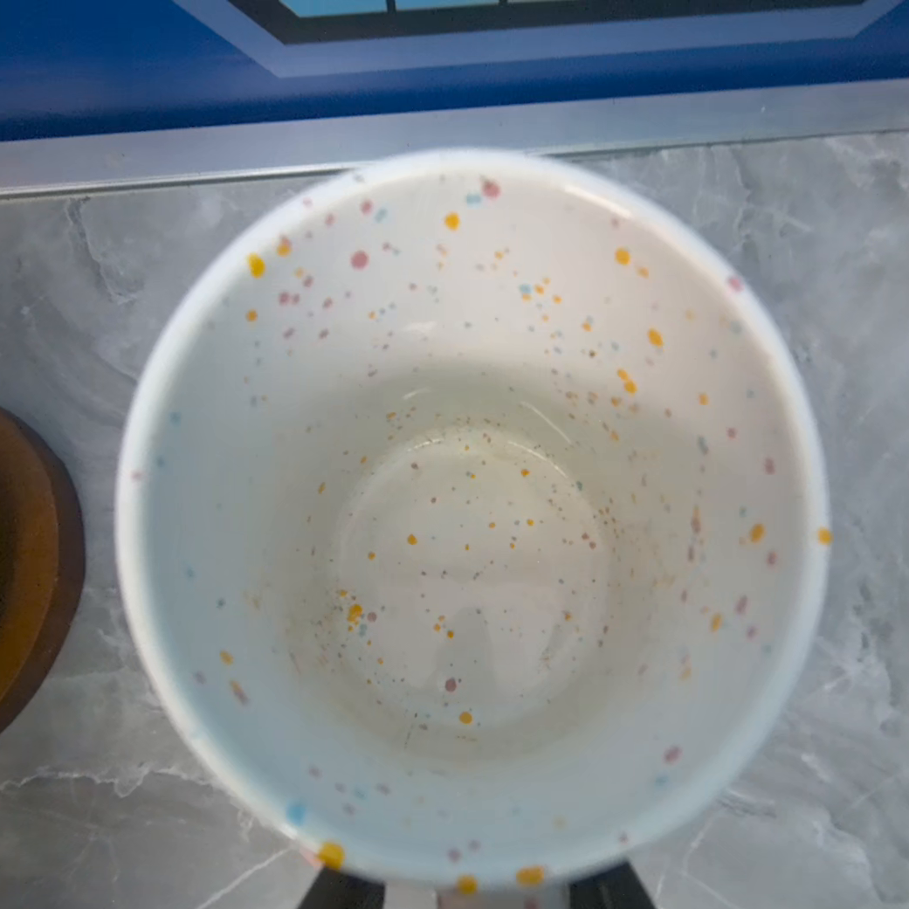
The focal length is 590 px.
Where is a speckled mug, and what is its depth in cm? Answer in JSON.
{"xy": [474, 536], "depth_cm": 16.1}
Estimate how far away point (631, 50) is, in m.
0.216
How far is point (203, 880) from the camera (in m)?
0.151
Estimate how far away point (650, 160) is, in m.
0.202
